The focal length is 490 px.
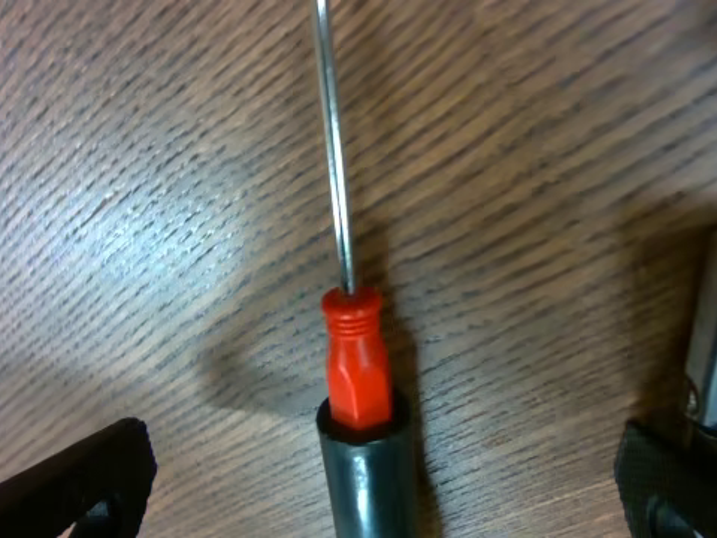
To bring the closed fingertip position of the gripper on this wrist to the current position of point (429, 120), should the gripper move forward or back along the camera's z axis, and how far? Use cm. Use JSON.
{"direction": "back", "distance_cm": 1.8}

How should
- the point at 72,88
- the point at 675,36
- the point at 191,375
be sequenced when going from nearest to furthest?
the point at 675,36
the point at 72,88
the point at 191,375

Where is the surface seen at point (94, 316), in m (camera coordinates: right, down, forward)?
(-0.056, 0.010, 0.107)

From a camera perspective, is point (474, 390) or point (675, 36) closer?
point (675, 36)

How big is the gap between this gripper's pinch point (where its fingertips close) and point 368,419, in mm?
13

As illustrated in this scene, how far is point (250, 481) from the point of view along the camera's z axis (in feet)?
0.388

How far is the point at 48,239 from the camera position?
101 millimetres

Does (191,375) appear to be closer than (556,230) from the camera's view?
No

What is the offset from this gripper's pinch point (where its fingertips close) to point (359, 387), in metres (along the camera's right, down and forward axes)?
(-0.005, -0.014, -0.012)

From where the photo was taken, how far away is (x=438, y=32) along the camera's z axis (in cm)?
7.2

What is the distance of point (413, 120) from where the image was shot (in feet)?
0.255

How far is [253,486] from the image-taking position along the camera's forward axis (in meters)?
0.119

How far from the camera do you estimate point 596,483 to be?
0.099 m

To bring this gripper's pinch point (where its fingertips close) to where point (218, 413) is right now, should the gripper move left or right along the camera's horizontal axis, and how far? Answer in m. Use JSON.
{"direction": "left", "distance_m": 0.036}

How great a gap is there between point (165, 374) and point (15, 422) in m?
0.049

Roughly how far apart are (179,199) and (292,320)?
0.031 meters

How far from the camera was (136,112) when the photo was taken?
0.285ft

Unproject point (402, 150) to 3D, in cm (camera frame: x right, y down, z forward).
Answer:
(0.7, -2.0, 8.0)

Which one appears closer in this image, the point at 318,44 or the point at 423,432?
the point at 318,44

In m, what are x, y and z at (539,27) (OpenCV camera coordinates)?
(0.027, -0.035, 0.069)

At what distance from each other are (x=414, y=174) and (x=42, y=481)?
0.233ft

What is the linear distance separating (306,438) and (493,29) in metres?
0.089

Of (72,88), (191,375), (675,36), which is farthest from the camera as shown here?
(191,375)

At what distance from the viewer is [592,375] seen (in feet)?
0.292

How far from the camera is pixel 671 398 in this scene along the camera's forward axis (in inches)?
3.46

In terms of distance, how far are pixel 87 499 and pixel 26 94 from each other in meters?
0.071

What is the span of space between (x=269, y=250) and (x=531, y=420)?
0.062 meters
